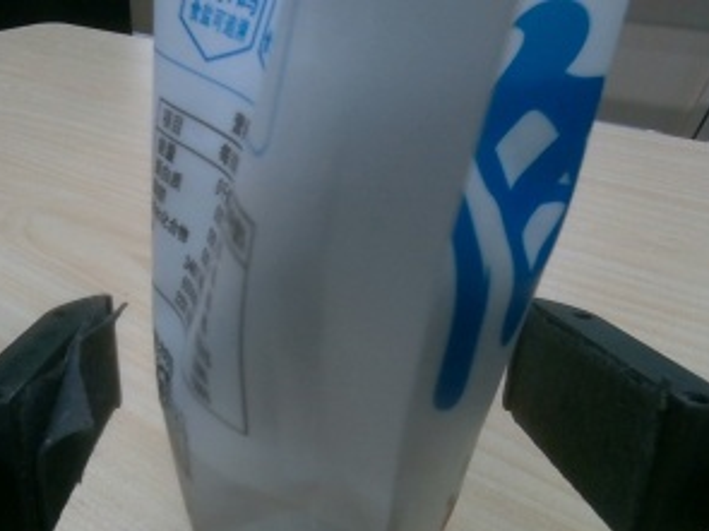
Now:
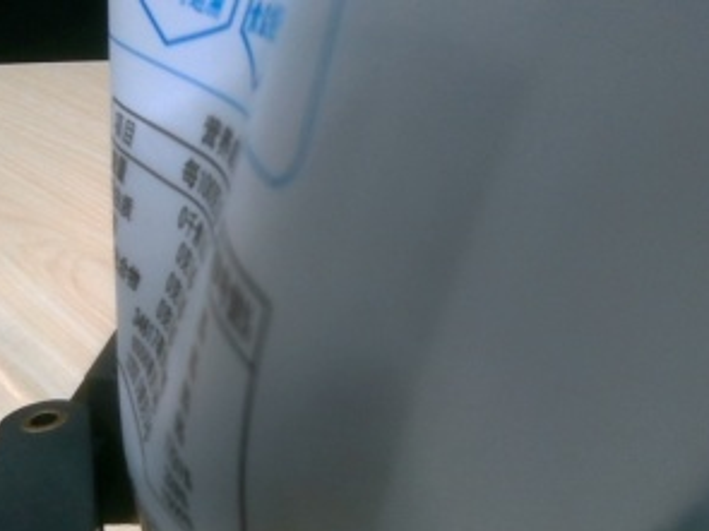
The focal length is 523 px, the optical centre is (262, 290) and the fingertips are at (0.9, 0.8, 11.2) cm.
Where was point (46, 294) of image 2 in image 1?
[0, 253]
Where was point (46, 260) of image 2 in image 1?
out of view
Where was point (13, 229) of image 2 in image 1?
out of view
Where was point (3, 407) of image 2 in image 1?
out of view
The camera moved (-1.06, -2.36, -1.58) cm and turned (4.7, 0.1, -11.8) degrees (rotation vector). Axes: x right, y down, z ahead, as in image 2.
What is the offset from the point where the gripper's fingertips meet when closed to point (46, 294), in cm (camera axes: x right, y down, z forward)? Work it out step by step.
Match in image 1: (0, 253)
Lens distortion: small
Without the rotation = (0, 253) rotated by (-4.7, -0.1, 11.8) degrees = (9, 243)
Parallax in y = 243 − 294 = -51 px
Pixels from centre = 243 − 290 = -47 px
Depth = (focal length × move down − pixels from centre × move ahead) ÷ parallax = (523 × (-2.36) − (-47) × (-1.58)) ÷ (-51) = (-1234.28 − 74.26) ÷ (-51) = -1308.54 ÷ (-51) = 25.7 cm
Right of the camera = (x − centre x) × depth ÷ focal length = (46 − 262) × 25.7 ÷ 523 = -10.6 cm
Down from the camera = (y − centre y) × depth ÷ focal length = (294 − 290) × 25.7 ÷ 523 = 0.2 cm
From the fingertips = (right, down, depth) − fingertips = (-10.6, 0.2, 25.7) − (0.9, 0.8, 11.2) = (-11.5, -0.6, 14.5) cm
Is that point where the fingertips would close? no
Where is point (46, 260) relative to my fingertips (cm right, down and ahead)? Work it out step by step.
Match in image 1: out of view, so can't triangulate
Depth by eye ≈ 27.9 cm
Right of the camera = (x − centre x) × depth ÷ focal length = (46 − 262) × 27.9 ÷ 523 = -11.5 cm
Down from the camera = (y − centre y) × depth ÷ focal length = (260 − 290) × 27.9 ÷ 523 = -1.6 cm
From the fingertips = (right, down, depth) − fingertips = (-11.5, -1.6, 27.9) − (0.9, 0.8, 11.2) = (-12.4, -2.4, 16.7) cm
Is that point where the fingertips would close? no
